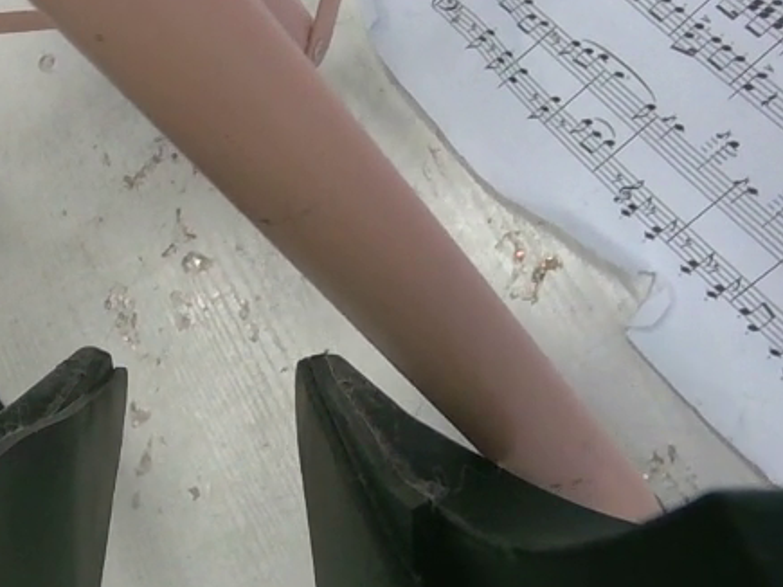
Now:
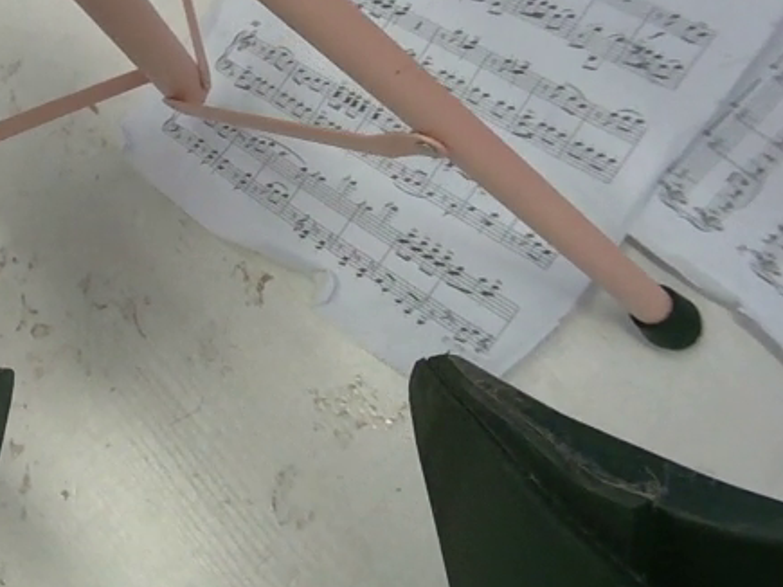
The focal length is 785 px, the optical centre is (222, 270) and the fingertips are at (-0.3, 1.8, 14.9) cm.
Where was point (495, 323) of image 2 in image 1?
out of view
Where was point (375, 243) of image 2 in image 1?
[752, 250]
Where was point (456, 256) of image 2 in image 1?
out of view
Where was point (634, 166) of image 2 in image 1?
out of view
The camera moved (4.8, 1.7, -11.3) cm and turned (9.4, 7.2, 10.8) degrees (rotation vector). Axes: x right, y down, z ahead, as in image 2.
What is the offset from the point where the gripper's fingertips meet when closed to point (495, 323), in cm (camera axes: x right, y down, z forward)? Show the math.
Same point in image 1: out of view, so can't triangulate
Depth by eye ≈ 30.7 cm
Right of the camera = (x - centre x) * depth / focal length = (495 - 222) * 30.7 / 785 = 10.7 cm
Down from the camera = (y - centre y) * depth / focal length = (323 - 270) * 30.7 / 785 = 2.1 cm
From the fingertips = (right, down, depth) - fingertips = (10.7, 2.1, 30.7) - (-0.3, 1.8, 14.9) = (11.0, 0.3, 15.8) cm
Between the fingers? no
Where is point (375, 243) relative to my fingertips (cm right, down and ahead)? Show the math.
Same point in image 1: (752, 250)
Lens distortion: small
Corrected for the turn = (752, 250) rotated by (-9.4, -7.2, -10.8) degrees = (619, 292)
Disparity in x = 619 - 375 = 244 px
Pixels from centre = 619 - 222 = 397 px
Depth = (focal length * move right - pixels from centre * move ahead) / disparity = (785 * 4.8 - 397 * (-11.3)) / 244 = (3768 - (-4486.1)) / 244 = 8254.1 / 244 = 33.8 cm
Right of the camera = (x - centre x) * depth / focal length = (375 - 222) * 33.8 / 785 = 6.6 cm
Down from the camera = (y - centre y) * depth / focal length = (243 - 270) * 33.8 / 785 = -1.2 cm
From the fingertips = (right, down, depth) - fingertips = (6.6, -1.2, 33.8) - (-0.3, 1.8, 14.9) = (6.9, -3.0, 18.9) cm
Between the fingers? no
